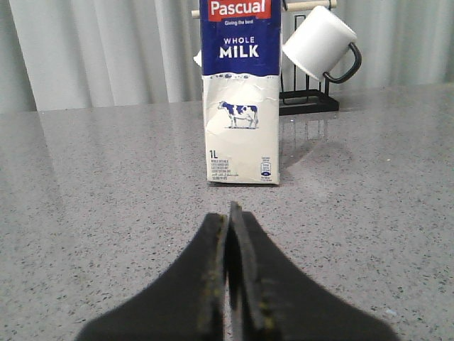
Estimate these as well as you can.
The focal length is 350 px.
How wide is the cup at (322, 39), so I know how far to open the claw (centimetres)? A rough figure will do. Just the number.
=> 11
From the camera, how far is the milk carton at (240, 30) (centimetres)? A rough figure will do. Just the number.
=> 31
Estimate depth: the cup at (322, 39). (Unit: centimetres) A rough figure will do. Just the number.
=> 53
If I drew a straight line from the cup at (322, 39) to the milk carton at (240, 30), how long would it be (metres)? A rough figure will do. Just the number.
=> 0.27
